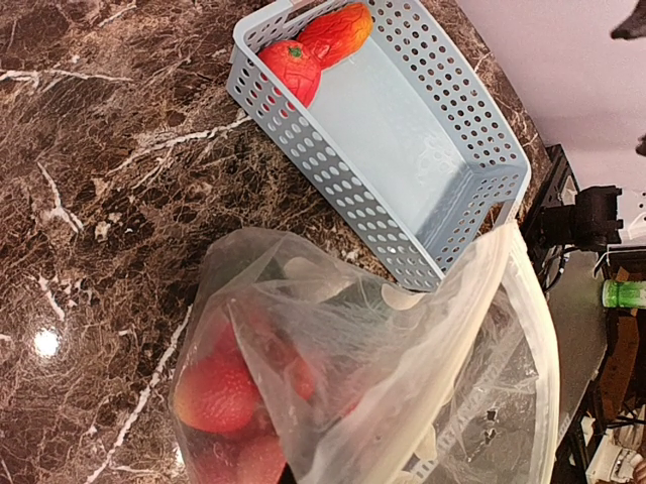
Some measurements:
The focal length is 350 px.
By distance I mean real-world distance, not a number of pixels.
- What is the direct line distance between the spot at (45, 217) and the spot at (220, 244)?
- around 15.0 cm
- Measure how far the spot at (454, 121) and the spot at (407, 16) are from each other.
- around 13.7 cm
- How far away from the viewer does the spot at (220, 244) sit?
- around 27.0 cm
- 82 cm: is the spot at (454, 121) farther than that from the camera? Return a boolean.
- false
- If I'm looking through this camera, how far away is the spot at (434, 142)?
- around 38.7 cm
- Estimate how far from the lens the spot at (45, 217) is.
- around 21.8 cm
- What distance is the spot at (63, 25) from the camera at?
- around 21.9 cm
- depth of the spot at (407, 16)
- around 30.6 cm
